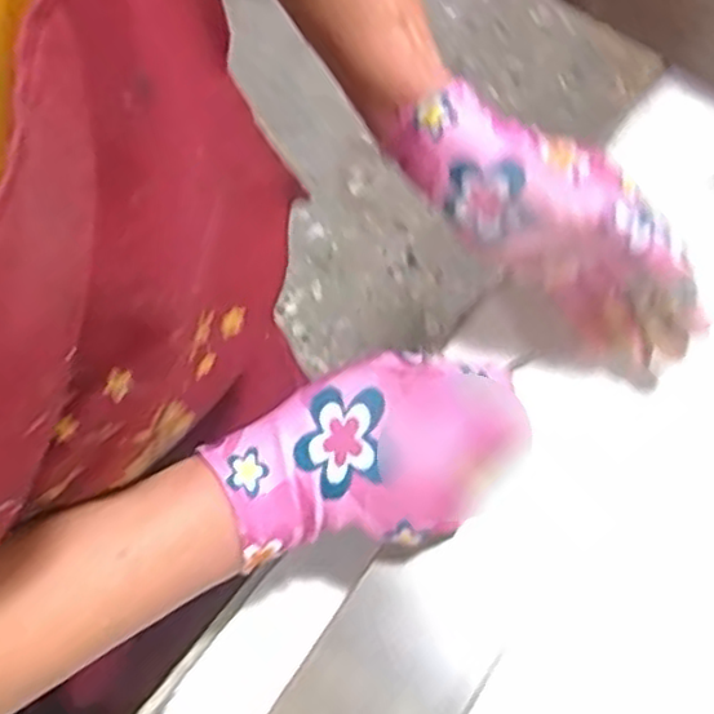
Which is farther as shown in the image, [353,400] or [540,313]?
[540,313]

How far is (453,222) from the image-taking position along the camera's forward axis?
0.405 metres

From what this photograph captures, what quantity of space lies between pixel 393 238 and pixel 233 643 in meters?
1.197

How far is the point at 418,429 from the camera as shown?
1.127 ft

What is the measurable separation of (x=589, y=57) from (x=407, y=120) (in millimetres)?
1480

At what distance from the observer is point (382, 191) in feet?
5.187

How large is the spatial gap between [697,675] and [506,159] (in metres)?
0.340

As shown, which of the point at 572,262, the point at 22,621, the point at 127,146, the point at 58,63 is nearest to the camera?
the point at 58,63

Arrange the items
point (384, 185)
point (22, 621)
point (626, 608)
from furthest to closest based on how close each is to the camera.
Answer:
point (384, 185) → point (626, 608) → point (22, 621)

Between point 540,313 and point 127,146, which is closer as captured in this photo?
point 127,146

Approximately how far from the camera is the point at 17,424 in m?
0.209

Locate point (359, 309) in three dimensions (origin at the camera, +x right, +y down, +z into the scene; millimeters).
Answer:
(6, -86, 1483)

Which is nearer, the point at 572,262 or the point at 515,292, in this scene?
the point at 572,262

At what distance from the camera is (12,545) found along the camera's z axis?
0.309m

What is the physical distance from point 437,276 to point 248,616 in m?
1.139

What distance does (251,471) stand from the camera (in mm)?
347

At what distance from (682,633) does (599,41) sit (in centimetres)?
145.1

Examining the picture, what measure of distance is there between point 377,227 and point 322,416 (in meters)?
1.230

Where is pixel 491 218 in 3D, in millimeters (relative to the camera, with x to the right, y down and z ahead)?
(65, -67, 394)

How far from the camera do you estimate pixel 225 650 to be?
1.359 feet

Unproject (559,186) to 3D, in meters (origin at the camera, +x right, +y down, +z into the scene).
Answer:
(0.092, -0.077, 0.370)

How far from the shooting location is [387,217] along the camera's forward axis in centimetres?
156.9

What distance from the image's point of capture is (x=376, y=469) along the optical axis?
34.7 centimetres
